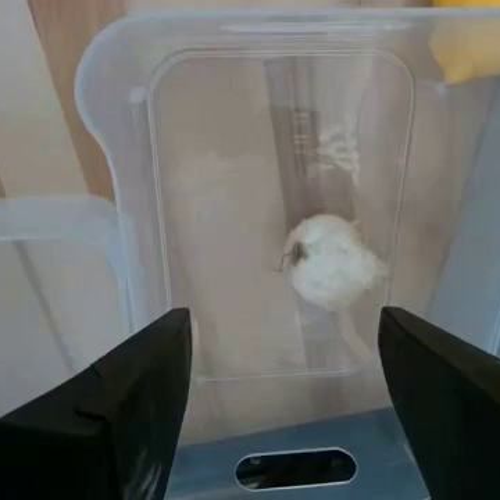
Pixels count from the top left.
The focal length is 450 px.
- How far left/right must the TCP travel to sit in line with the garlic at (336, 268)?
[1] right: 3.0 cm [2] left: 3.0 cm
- 1
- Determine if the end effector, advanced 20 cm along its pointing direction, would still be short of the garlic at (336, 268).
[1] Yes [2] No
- 2
